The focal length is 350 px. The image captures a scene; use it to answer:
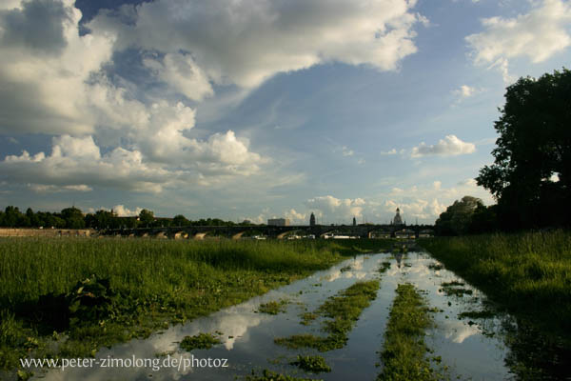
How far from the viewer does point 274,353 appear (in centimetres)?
748

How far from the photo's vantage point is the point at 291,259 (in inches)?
1026

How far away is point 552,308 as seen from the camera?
1005 centimetres

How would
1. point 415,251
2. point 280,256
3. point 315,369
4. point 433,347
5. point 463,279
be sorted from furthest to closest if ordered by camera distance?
1. point 415,251
2. point 280,256
3. point 463,279
4. point 433,347
5. point 315,369

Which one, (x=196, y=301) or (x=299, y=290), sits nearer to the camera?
(x=196, y=301)

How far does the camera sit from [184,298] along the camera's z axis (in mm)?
12531

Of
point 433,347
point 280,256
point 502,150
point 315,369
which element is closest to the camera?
point 315,369

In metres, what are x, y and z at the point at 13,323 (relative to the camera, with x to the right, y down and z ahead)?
(-6.45, 3.15, 8.33)

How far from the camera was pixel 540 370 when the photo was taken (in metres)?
6.52

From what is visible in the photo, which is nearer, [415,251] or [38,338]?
[38,338]

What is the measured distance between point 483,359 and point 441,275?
15359 millimetres

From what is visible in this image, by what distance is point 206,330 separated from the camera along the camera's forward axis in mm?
9281

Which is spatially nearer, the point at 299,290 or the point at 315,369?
the point at 315,369

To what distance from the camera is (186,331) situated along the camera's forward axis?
906 cm

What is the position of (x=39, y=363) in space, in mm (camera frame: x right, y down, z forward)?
(-4713, 3309, 6719)

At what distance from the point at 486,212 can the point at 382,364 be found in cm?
7789

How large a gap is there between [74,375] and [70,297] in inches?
143

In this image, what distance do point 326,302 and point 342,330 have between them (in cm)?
395

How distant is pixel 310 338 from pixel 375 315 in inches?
133

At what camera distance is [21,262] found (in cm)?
1304

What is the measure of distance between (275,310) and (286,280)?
733 cm

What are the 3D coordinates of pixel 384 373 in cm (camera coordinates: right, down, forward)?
(181, 333, 637)

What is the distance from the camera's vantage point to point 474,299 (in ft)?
44.5
